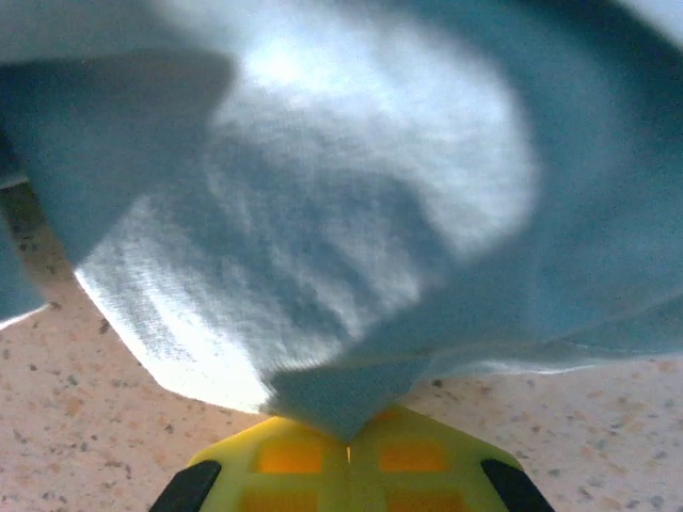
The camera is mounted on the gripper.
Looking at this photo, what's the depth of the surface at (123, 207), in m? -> Roughly 0.075m.
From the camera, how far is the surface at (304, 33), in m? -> The depth is 0.070m.
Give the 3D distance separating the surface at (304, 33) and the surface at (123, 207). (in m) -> About 0.044m, straight-line.
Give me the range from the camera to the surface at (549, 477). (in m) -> Depth: 0.092m.
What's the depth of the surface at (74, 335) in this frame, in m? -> Around 0.095m.
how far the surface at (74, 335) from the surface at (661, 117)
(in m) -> Roughly 0.125m.
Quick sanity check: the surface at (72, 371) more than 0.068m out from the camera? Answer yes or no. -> Yes.
